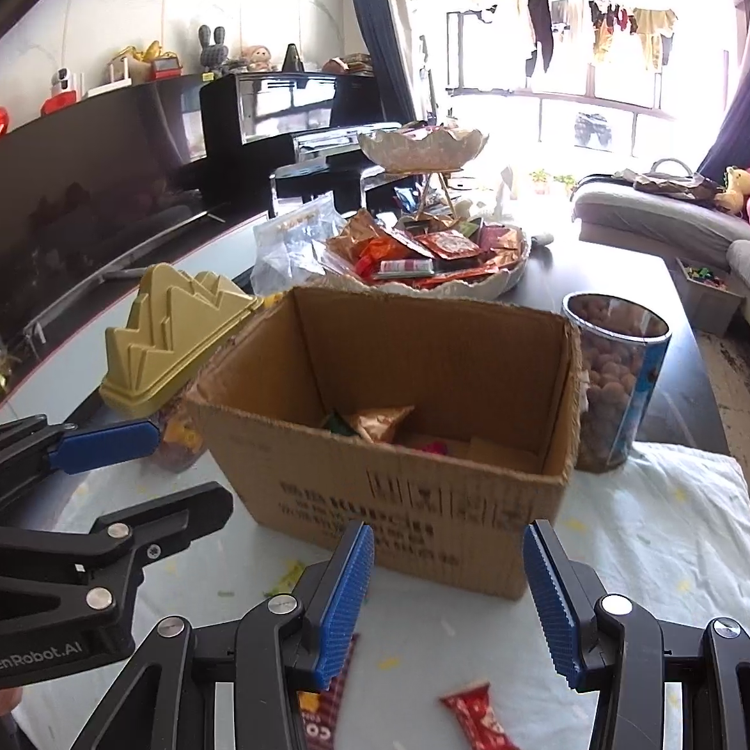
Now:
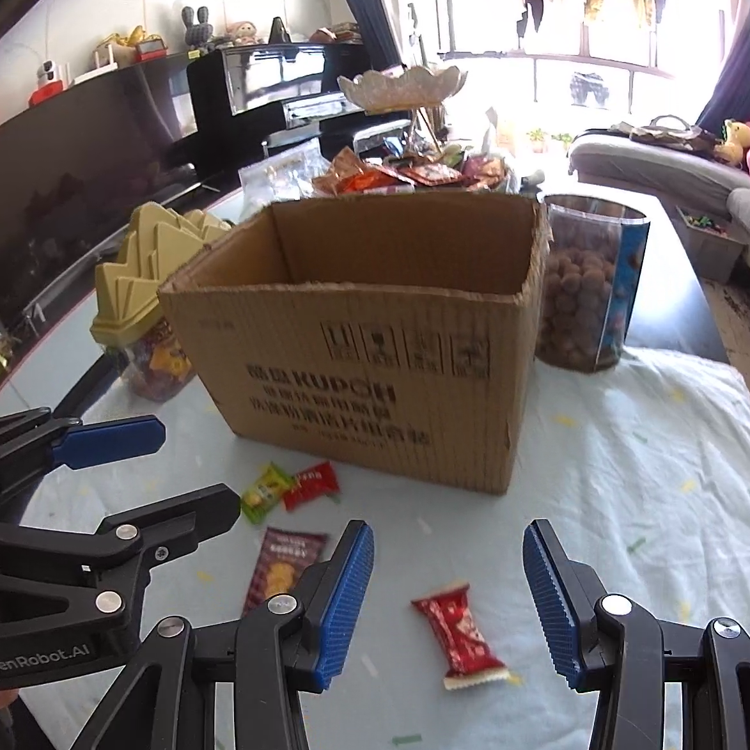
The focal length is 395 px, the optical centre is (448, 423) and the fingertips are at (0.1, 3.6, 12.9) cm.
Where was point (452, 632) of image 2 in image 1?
[476, 725]
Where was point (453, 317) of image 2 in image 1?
[501, 490]
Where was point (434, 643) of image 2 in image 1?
[460, 734]
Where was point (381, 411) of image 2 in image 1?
[416, 539]
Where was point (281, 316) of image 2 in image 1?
[323, 456]
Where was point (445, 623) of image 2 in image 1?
[470, 718]
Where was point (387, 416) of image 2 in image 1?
[421, 542]
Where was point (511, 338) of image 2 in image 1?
[552, 508]
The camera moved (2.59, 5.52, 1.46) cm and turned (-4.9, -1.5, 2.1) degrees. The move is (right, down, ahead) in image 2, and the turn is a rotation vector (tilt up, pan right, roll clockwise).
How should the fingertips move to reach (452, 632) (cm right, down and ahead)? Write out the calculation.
Same point in image 1: (476, 725)
Lens distortion: too large to triangulate
Estimated depth ~ 18.1 cm
Right of the camera ~ 0.2 cm
Down from the camera ~ 10.7 cm
Offset = (right, down, depth) - fingertips = (0.2, 10.7, 18.1) - (0.1, 3.6, 12.9) = (0.1, 7.1, 5.2) cm
Between the fingers? no
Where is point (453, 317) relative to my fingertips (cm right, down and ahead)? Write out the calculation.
Same point in image 1: (501, 490)
Lens distortion: small
With the camera's turn undone = (501, 490) rotated by (4.9, 1.5, -2.1) degrees = (513, 454)
Shift in y = 454 - 317 = 137 px
Pixels from centre = 454 - 423 = 31 px
Depth = (focal length * move down - pixels from centre * move ahead) / shift = (395 * 5.52 - 31 * 1.46) / 137 = (2180.4 - 45.26) / 137 = 2135.14 / 137 = 15.6 cm
Right of the camera = (x - centre x) * depth / focal length = (453 - 448) * 15.6 / 395 = 0.2 cm
Down from the camera = (y - centre y) * depth / focal length = (317 - 423) * 15.6 / 395 = -4.2 cm
Offset = (right, down, depth) - fingertips = (0.2, -4.2, 15.6) - (0.1, 3.6, 12.9) = (0.1, -7.8, 2.7) cm
Between the fingers? no
